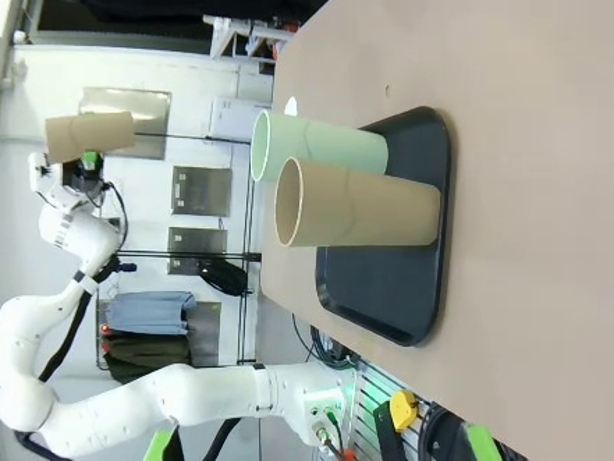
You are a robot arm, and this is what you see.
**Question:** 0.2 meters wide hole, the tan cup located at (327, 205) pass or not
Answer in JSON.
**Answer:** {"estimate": true}

